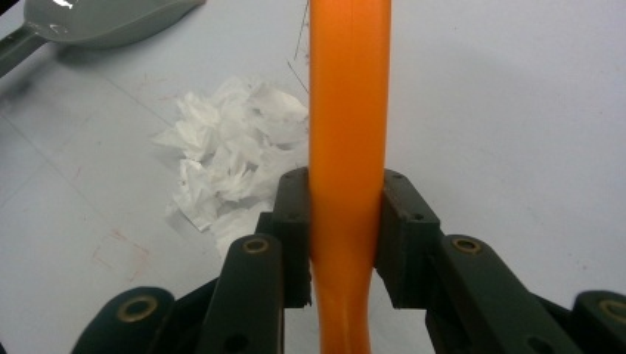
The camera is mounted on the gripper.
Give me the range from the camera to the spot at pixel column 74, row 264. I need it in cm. 24.5 centimeters.
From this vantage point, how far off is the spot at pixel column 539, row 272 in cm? 18.4 centimeters.
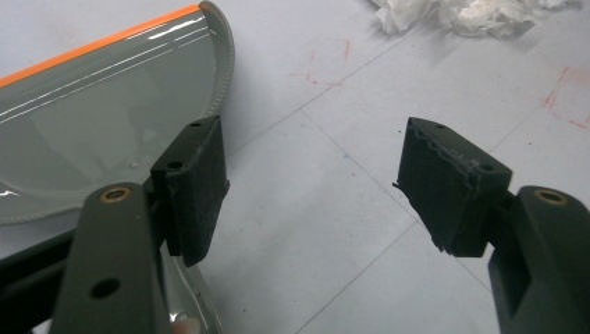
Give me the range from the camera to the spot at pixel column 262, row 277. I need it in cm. 13.9 centimeters.
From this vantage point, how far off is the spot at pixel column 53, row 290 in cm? 6.5 centimeters.
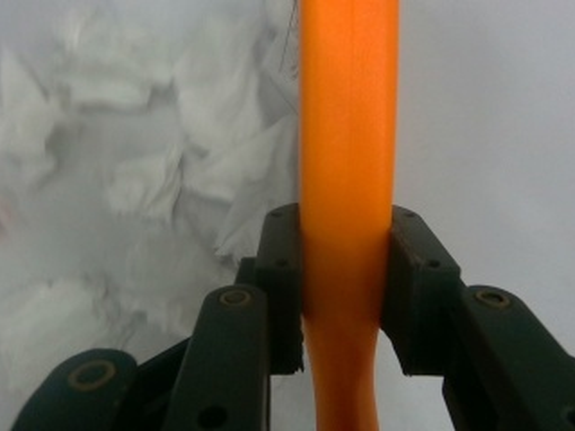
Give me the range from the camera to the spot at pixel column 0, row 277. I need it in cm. 17.8 centimeters.
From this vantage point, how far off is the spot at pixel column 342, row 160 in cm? 8.6 centimeters.
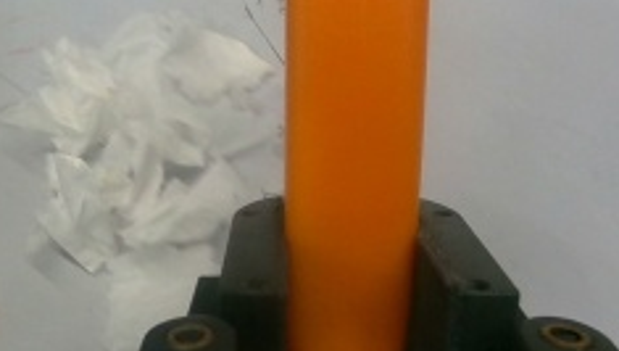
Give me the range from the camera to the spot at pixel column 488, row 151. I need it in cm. 23.3 centimeters.
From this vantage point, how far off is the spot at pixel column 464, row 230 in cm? 9.4 centimeters.
